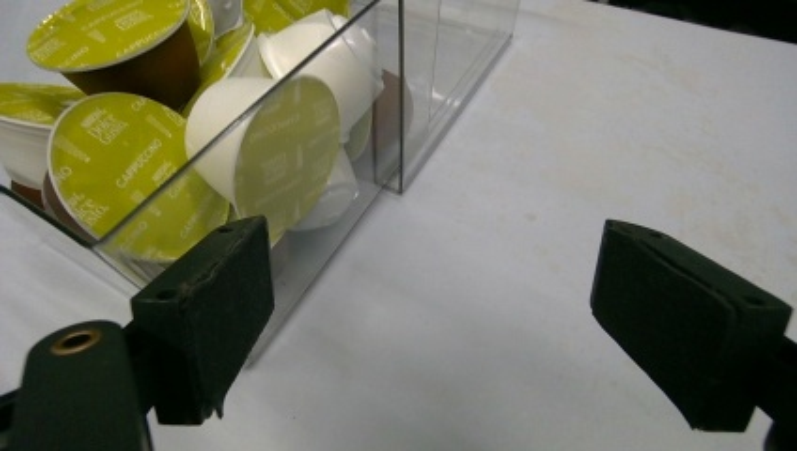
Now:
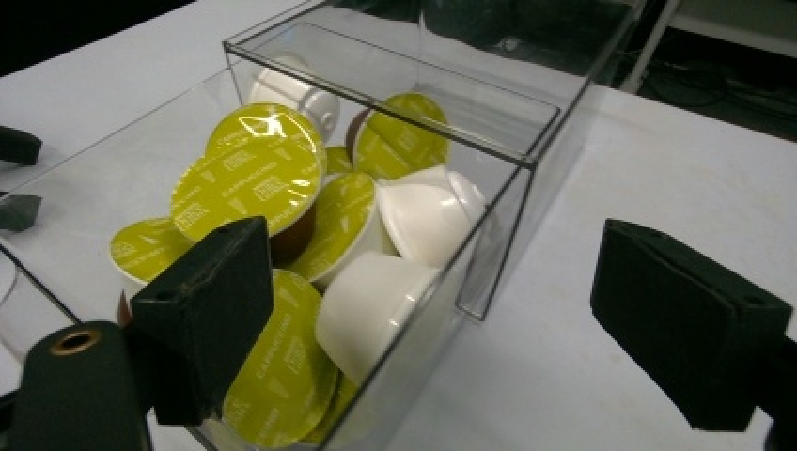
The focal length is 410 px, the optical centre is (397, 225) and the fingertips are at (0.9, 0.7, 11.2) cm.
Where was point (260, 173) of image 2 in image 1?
[124, 9]
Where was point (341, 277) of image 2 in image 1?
[201, 98]
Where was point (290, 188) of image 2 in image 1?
[154, 19]
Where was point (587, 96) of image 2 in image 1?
out of view
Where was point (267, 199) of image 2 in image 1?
[128, 28]
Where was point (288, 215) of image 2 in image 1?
[149, 40]
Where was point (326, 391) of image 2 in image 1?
[211, 223]
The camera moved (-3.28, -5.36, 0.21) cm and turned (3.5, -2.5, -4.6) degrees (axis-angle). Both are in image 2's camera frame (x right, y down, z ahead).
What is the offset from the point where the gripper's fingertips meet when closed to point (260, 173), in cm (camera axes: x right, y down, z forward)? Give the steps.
In image 1: (124, 9)
Lens distortion: small
Without the rotation = (124, 9) rotated by (-3.5, 2.5, 4.6) degrees = (173, 26)
Parallax in y = 26 − 173 = -147 px
Pixels from centre = 26 − 225 = -199 px
Depth = (focal length × move down − pixels from centre × move ahead) / parallax = (410 × (-5.36) − (-199) × 0.21) / (-147) = (-2197.6 − (-41.79)) / (-147) = -2155.81 / (-147) = 14.7 cm
Right of the camera = (x − centre x) × depth / focal length = (260 − 397) × 14.7 / 410 = -4.9 cm
Down from the camera = (y − centre y) × depth / focal length = (173 − 225) × 14.7 / 410 = -1.9 cm
Offset = (right, down, depth) − fingertips = (-4.9, -1.9, 14.7) − (0.9, 0.7, 11.2) = (-5.8, -2.6, 3.5) cm
Between the fingers? no
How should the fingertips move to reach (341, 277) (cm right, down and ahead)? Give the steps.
In image 1: (201, 98)
Lens distortion: small
Without the rotation = (201, 98) rotated by (-3.5, 2.5, 4.6) degrees = (235, 113)
Parallax in y = 113 − 277 = -164 px
Pixels from centre = 113 − 225 = -112 px
Depth = (focal length × move down − pixels from centre × move ahead) / parallax = (410 × (-5.36) − (-112) × 0.21) / (-164) = (-2197.6 − (-23.52)) / (-164) = -2174.08 / (-164) = 13.3 cm
Right of the camera = (x − centre x) × depth / focal length = (341 − 397) × 13.3 / 410 = -1.8 cm
Down from the camera = (y − centre y) × depth / focal length = (277 − 225) × 13.3 / 410 = 1.7 cm
Offset = (right, down, depth) − fingertips = (-1.8, 1.7, 13.3) − (0.9, 0.7, 11.2) = (-2.7, 1.0, 2.1) cm
Between the fingers? no
